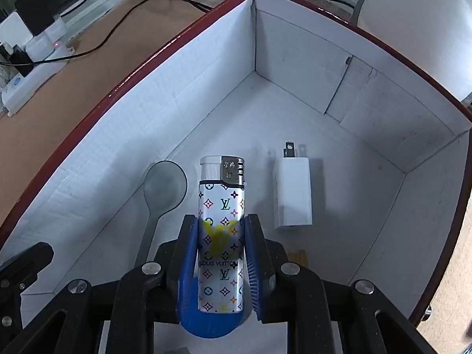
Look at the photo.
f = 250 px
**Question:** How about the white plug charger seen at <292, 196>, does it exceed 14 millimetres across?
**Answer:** Yes.

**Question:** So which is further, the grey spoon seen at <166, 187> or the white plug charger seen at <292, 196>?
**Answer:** grey spoon

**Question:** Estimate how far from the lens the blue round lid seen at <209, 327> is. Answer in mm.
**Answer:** 144

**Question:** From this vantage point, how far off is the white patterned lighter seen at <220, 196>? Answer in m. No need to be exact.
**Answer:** 0.12

